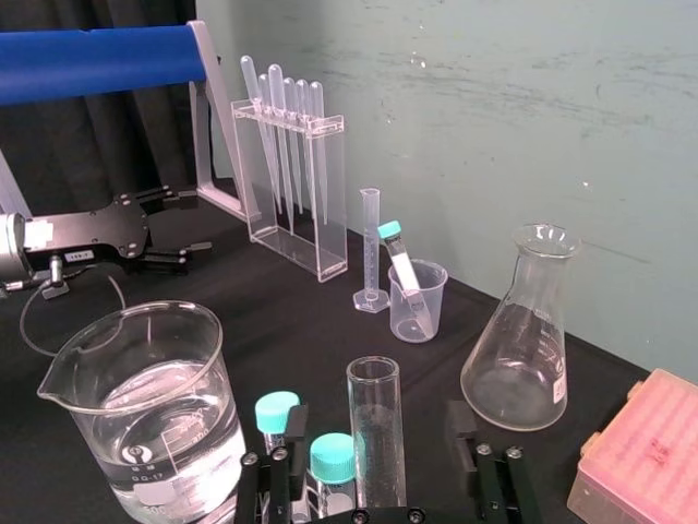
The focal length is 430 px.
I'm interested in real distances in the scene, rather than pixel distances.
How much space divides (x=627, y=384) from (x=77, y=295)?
599 mm

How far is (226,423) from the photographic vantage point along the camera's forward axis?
0.274m

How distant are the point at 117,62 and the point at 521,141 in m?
0.587

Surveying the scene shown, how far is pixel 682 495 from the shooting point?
0.243 meters

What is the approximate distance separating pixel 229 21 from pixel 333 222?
3.294 ft

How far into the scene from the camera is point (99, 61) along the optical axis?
1.688 feet

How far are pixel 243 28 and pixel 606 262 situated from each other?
3.535 ft

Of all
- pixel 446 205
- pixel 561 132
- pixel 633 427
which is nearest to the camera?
pixel 633 427

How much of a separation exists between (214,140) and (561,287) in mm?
781

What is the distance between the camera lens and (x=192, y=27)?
0.580 metres

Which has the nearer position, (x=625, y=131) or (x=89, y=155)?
(x=625, y=131)

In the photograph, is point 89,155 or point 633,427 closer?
point 633,427

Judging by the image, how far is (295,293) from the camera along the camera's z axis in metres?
0.515

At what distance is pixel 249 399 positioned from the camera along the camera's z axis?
383 mm

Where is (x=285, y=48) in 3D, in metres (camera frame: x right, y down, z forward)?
(-0.163, -0.544, 1.065)

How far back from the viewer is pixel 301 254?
58.2 cm

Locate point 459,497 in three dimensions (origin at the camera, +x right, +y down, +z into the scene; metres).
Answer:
(0.077, 0.162, 0.301)

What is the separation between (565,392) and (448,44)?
2.005 ft

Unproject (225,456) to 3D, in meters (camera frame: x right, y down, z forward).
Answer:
(-0.082, 0.124, 0.279)

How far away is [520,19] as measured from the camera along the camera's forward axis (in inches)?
24.31

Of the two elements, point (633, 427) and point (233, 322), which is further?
point (233, 322)

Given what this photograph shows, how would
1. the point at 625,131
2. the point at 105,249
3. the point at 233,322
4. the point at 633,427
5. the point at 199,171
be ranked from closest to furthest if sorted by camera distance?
1. the point at 633,427
2. the point at 105,249
3. the point at 233,322
4. the point at 625,131
5. the point at 199,171

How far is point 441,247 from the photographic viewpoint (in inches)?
35.64
